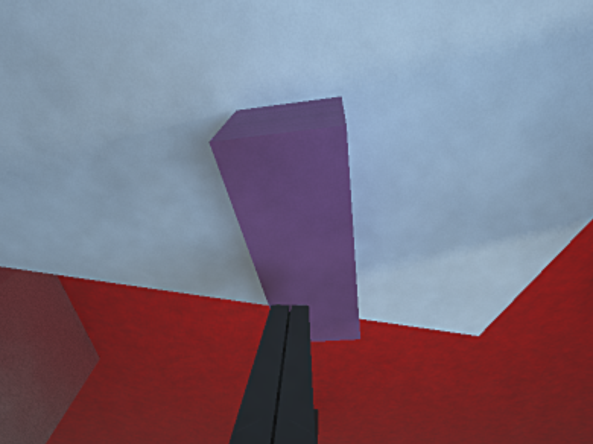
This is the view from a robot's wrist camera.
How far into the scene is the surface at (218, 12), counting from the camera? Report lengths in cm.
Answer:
11.7
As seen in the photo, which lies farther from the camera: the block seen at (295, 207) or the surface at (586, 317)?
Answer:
surface at (586, 317)
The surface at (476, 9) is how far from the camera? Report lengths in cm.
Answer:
10.7
